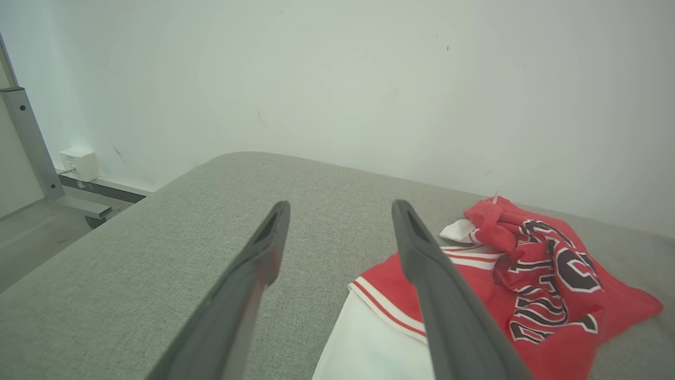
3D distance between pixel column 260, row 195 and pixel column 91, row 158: 79 cm
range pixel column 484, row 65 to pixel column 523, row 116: 14 cm
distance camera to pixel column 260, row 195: 35 cm
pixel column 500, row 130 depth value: 56 cm
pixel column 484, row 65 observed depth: 51 cm
